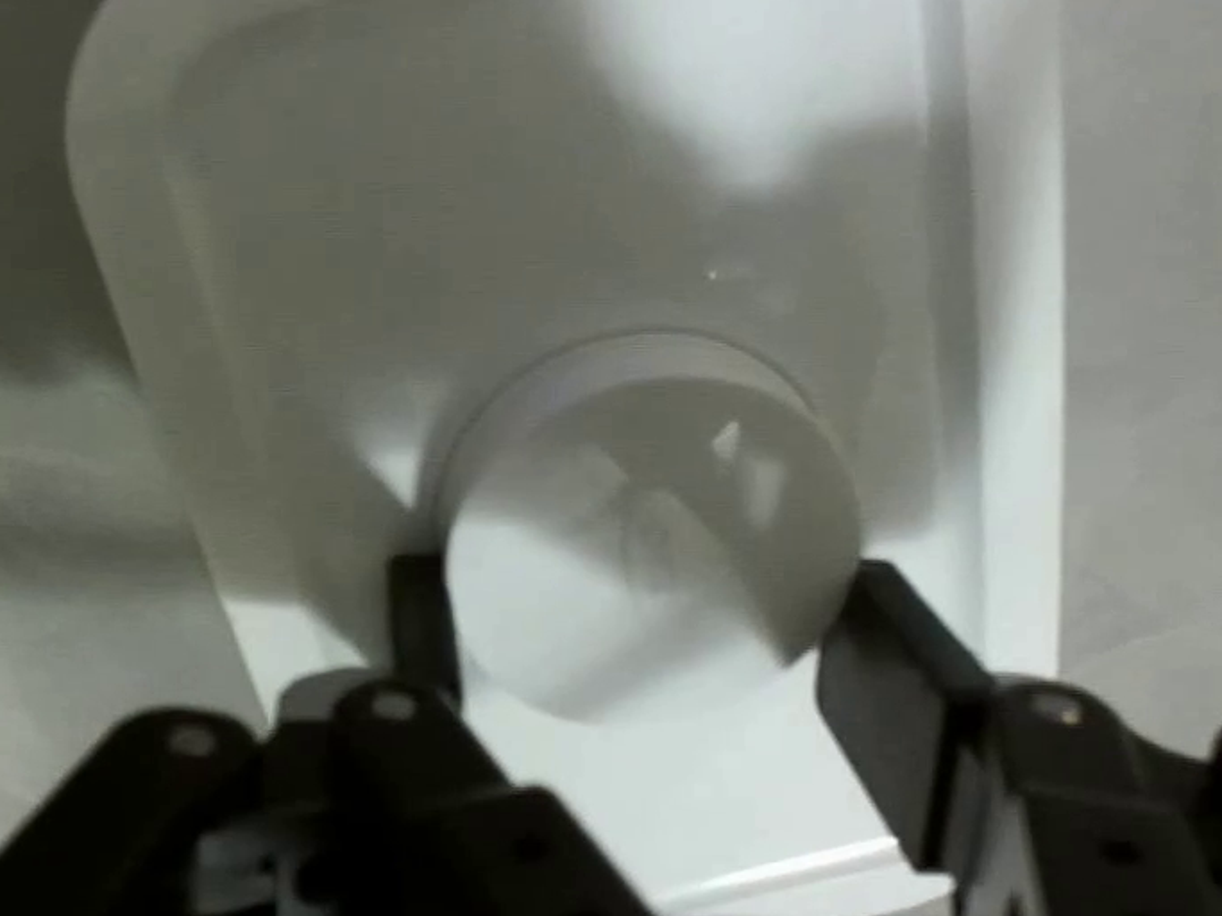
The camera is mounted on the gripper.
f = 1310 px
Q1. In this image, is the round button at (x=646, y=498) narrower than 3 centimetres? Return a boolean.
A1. false

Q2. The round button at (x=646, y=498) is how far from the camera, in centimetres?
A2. around 15.0 centimetres

